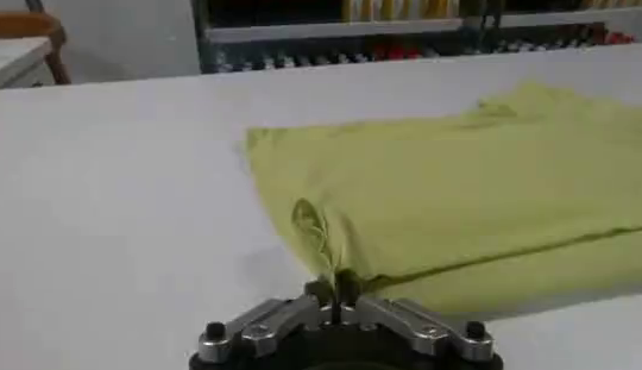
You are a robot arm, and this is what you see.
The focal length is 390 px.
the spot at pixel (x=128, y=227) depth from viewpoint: 25.9 cm
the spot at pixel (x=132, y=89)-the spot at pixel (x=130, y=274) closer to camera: The spot at pixel (x=130, y=274)
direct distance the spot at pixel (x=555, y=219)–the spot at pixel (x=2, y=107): 54.3 cm
